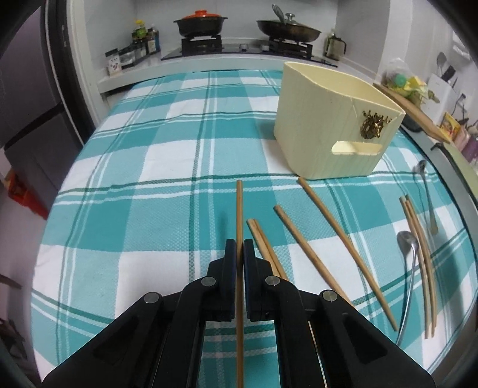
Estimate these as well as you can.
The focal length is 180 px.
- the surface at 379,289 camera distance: 13.7cm
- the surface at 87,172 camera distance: 23.2cm
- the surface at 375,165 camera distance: 22.5cm
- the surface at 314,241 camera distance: 17.9cm
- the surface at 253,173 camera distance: 23.4cm
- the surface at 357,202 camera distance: 21.2cm
